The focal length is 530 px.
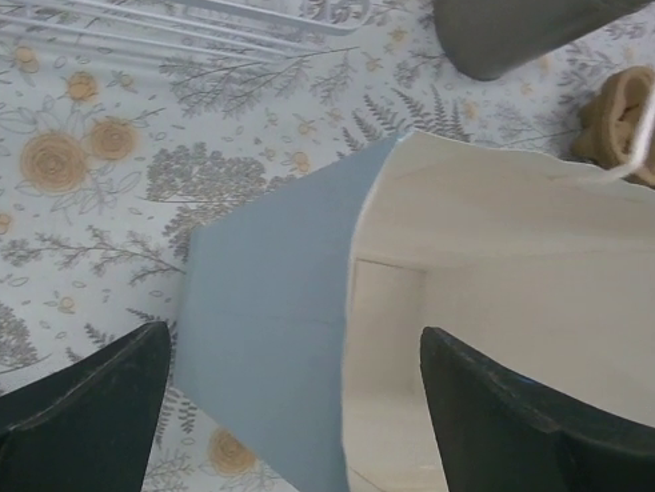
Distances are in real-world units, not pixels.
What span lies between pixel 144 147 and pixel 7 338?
6.13 inches

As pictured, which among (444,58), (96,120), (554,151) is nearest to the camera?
(96,120)

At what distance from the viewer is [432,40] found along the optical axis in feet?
1.60

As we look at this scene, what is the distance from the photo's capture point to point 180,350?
1.160 feet

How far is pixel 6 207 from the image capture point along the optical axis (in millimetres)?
323

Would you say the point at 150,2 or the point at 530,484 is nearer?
the point at 530,484

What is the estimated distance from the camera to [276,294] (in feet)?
0.65

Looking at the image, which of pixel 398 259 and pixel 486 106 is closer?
pixel 398 259

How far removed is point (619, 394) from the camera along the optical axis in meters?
0.28

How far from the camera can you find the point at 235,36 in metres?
0.40

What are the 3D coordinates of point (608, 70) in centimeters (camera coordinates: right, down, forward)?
(30.8, -19.2, 59.8)

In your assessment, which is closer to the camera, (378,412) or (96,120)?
(96,120)

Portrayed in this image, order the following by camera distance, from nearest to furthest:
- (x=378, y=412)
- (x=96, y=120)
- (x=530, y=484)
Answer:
(x=530, y=484)
(x=96, y=120)
(x=378, y=412)

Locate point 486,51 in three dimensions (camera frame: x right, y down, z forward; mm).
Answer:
(137, -168, 470)

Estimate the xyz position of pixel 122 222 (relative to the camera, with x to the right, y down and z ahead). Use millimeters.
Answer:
(-142, -17, 355)

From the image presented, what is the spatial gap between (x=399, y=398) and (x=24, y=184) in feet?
1.08

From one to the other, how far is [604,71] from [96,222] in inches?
21.60

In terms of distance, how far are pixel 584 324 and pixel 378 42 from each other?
0.29 metres

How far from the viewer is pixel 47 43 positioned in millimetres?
341

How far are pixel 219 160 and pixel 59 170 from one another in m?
0.11

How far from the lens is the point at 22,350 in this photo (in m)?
0.32

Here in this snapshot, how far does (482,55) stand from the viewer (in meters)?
0.47

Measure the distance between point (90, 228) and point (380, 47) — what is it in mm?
285
